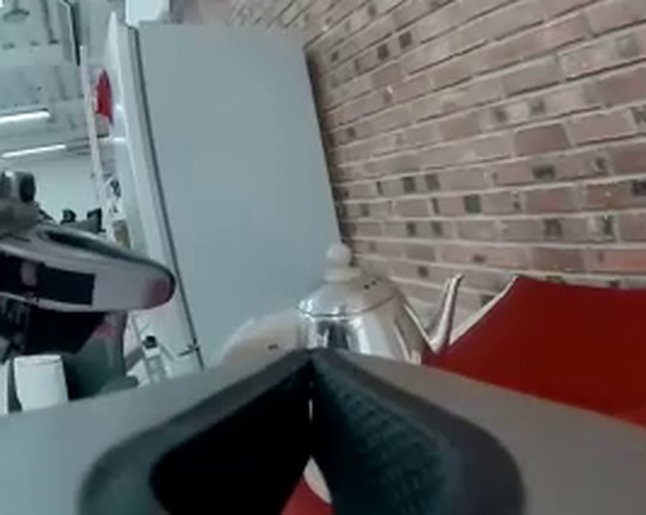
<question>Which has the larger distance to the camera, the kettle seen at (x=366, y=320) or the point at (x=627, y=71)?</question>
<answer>The point at (x=627, y=71)</answer>
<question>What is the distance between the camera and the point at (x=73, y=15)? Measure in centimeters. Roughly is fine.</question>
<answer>208 centimetres</answer>
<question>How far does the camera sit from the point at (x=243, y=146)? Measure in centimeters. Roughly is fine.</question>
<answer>92 centimetres</answer>
